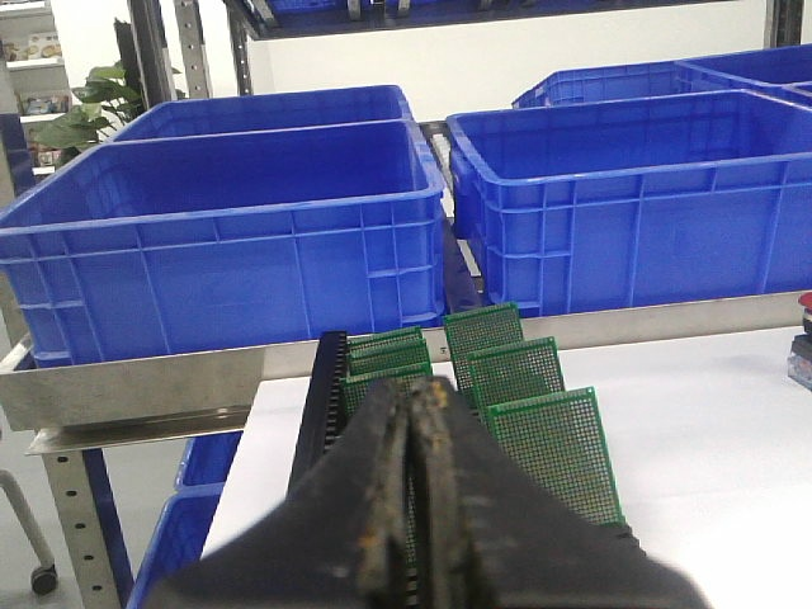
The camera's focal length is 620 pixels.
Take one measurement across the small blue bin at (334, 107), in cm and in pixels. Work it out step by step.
Real size ≈ 41.8 cm
Edges: (132, 122), (406, 101)
Size in the image = √((406 - 132)² + (122 - 101)²) = 275 px
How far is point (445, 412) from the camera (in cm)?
10.3
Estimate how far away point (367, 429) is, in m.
0.10
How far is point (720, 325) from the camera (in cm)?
64.6
